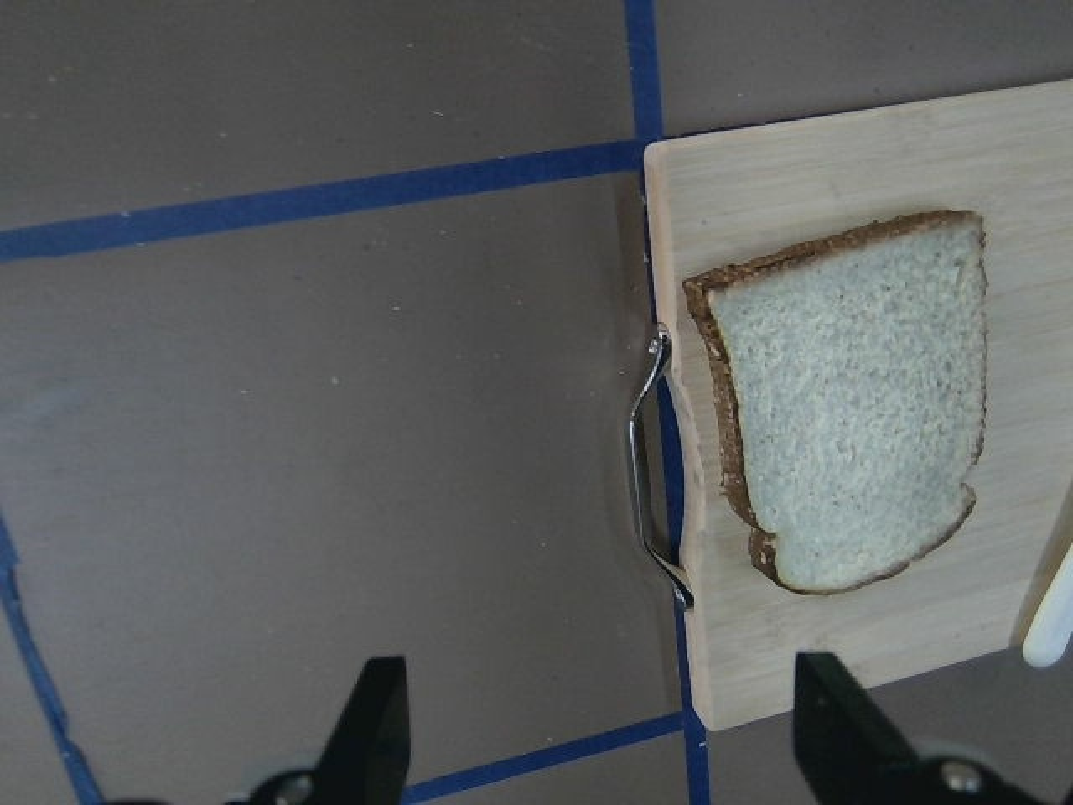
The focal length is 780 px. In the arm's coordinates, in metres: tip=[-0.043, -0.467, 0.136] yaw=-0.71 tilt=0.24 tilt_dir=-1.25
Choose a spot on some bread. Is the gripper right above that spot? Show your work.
Bread: pixel (844, 339)
Spot straight below the gripper: (498, 478)
Error right in the image ≈ 0.120 m
Error up in the image ≈ 0.049 m
Image right, in the arm's axes = (cos(yaw), sin(yaw)) = (cos(-0.71), sin(-0.71)) = (0.758, -0.652)
Image up, in the arm's axes = (-sin(yaw), cos(yaw)) = (0.652, 0.758)
Move = error right · image right + error up · image up = 0.120 · (0.758, -0.652) + 0.049 · (0.652, 0.758) = (0.123, -0.041) m
Goal = tip + move = (-0.043, -0.467) + (0.123, -0.041) = (0.080, -0.508) m
Length of the move = √(0.123² + (-0.041)²) = 0.130 m
Lined up (within 0.02 m)? 0.130 ≥ 0.02, so no
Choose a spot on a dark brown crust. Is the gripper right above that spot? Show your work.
Dark brown crust: pixel (798, 255)
Spot straight below the gripper: (498, 478)
Error right in the image ≈ 0.101 m
Error up in the image ≈ 0.079 m
Image right, in the arm's axes = (cos(yaw), sin(yaw)) = (cos(-0.71), sin(-0.71)) = (0.758, -0.652)
Image up, in the arm's axes = (-sin(yaw), cos(yaw)) = (0.652, 0.758)
Move = error right · image right + error up · image up = 0.101 · (0.758, -0.652) + 0.079 · (0.652, 0.758) = (0.128, -0.006) m
Goal = tip + move = (-0.043, -0.467) + (0.128, -0.006) = (0.085, -0.473) m
Length of the move = √(0.128² + (-0.006)²) = 0.128 m
Lined up (within 0.02 m)? 0.128 ≥ 0.02, so no
